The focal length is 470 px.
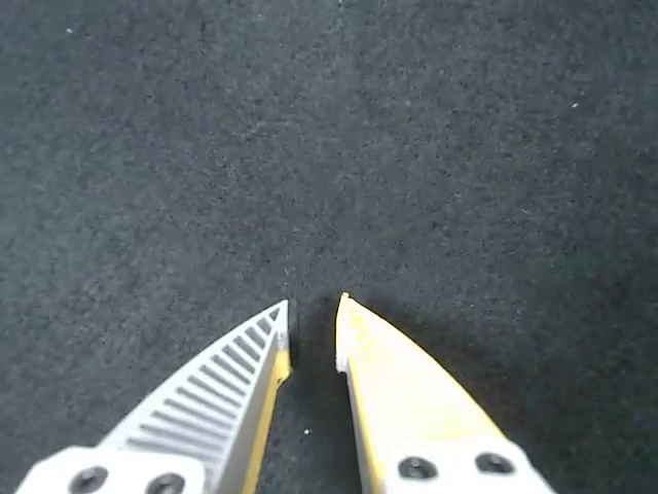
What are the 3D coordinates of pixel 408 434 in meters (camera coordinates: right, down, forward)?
(0.016, 0.034, 0.082)

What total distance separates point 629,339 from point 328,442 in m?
0.096

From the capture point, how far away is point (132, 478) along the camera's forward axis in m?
0.069

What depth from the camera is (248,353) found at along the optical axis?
0.346 feet

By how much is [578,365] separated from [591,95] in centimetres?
8.3

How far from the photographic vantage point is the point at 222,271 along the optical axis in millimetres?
150

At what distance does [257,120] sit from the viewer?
15.2 centimetres

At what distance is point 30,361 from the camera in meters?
0.153

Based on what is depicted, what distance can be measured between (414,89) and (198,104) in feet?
0.230

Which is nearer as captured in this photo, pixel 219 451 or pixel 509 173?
pixel 219 451

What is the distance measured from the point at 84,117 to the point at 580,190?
0.527 ft

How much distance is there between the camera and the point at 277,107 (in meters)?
0.152

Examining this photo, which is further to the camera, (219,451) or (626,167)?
(626,167)

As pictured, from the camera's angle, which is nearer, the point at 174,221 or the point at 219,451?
the point at 219,451

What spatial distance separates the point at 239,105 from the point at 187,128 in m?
0.018

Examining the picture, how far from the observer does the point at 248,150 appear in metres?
0.152

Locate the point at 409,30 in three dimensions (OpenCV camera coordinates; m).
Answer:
(0.029, -0.067, 0.150)

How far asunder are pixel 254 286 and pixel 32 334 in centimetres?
7.5

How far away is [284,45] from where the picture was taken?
0.504 feet

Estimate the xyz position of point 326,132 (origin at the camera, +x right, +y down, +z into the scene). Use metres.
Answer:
(0.003, -0.035, 0.150)

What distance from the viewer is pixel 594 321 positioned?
0.463ft
